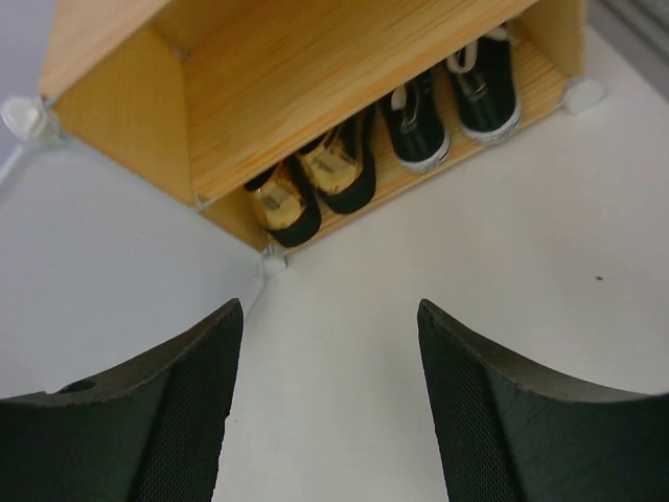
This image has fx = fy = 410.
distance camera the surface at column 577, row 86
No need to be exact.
414 mm.
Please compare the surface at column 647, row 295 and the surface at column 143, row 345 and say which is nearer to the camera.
The surface at column 647, row 295.
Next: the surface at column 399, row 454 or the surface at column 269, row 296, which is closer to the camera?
The surface at column 399, row 454.
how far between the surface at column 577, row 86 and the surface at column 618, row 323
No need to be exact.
241 mm.
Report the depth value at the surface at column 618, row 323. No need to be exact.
345 mm.
